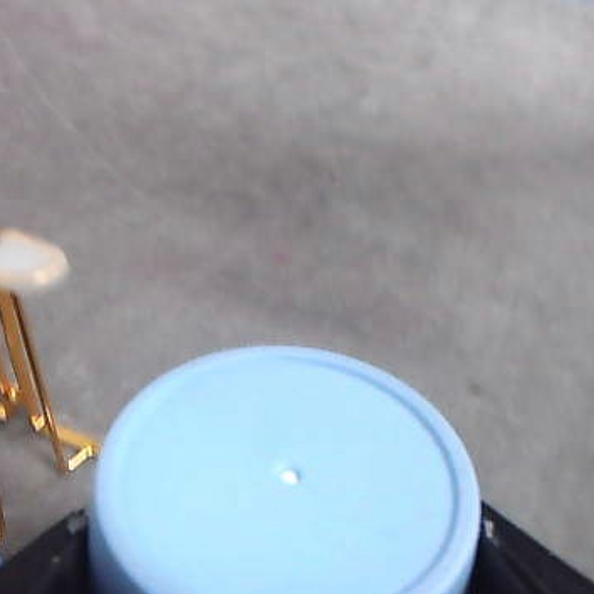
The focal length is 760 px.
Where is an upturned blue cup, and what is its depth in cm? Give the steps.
Location: (282, 532)
Edge pixels: (89, 542), (471, 566)
Size in pixels = sqrt((471 - 89)^2 + (566 - 542)^2) = 383 px
Real size ≈ 5.2 cm
Distance from the camera = focal length * real size / size in pixels = 760 * 5.2 / 383 = 10.3 cm
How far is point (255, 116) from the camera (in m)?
0.531
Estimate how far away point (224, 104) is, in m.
0.538
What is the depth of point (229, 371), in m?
0.123
